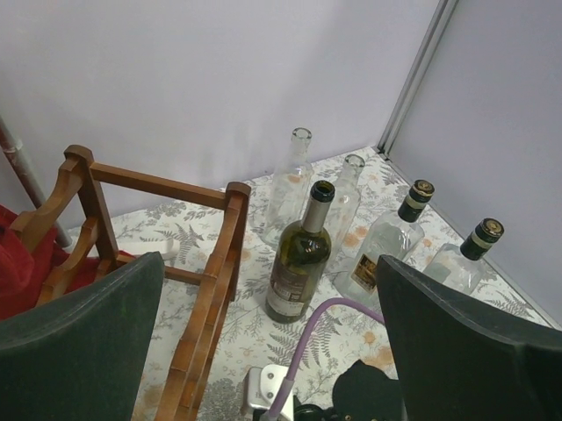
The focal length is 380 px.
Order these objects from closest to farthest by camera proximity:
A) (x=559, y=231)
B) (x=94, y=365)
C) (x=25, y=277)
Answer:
(x=94, y=365) < (x=25, y=277) < (x=559, y=231)

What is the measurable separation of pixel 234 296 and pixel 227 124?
1.053ft

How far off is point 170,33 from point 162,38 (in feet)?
0.047

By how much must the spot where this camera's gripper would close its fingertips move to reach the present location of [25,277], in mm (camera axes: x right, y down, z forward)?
(-203, 34, 150)

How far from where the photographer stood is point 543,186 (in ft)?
2.359

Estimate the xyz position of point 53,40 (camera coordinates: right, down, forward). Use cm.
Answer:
(-29.1, -21.7, 47.6)

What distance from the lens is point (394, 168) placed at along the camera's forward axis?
97.7 centimetres

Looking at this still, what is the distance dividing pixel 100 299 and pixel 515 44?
2.731 feet

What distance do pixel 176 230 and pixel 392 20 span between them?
0.589m

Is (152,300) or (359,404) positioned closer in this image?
(152,300)

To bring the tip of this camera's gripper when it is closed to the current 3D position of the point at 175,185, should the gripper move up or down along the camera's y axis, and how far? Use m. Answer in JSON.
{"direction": "up", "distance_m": 0.052}

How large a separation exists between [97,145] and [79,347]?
1.987 feet

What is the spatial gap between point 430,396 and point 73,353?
0.291 feet

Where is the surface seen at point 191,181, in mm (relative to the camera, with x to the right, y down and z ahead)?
(-185, -61, 784)

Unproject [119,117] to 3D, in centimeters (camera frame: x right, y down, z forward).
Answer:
(-25.8, -14.8, 60.1)

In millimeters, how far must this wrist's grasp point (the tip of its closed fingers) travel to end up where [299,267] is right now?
368

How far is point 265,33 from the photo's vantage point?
624 millimetres

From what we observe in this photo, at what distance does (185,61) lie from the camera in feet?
1.934

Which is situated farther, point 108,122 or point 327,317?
point 327,317

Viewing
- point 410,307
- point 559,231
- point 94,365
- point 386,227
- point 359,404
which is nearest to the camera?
point 94,365

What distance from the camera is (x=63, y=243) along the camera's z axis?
609 mm

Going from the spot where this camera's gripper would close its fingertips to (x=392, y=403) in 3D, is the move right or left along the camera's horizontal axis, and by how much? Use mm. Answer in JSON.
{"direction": "right", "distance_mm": 98}

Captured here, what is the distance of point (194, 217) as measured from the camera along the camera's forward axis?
30.07 inches

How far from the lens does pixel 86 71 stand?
1.715 ft

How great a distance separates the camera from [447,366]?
9.0 centimetres

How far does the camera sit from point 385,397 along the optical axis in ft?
1.049

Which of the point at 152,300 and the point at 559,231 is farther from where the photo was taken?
the point at 559,231
